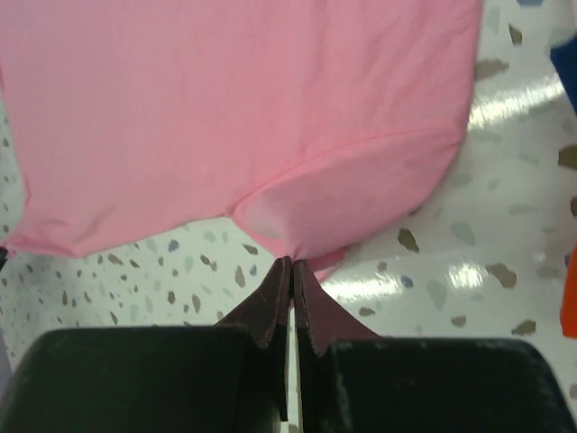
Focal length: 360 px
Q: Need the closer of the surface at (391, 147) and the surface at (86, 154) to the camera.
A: The surface at (391, 147)
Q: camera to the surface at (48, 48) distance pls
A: Approx. 43.4 centimeters
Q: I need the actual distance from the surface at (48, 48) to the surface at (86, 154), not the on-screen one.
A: Approx. 14.3 centimeters
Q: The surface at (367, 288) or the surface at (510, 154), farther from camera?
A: The surface at (367, 288)
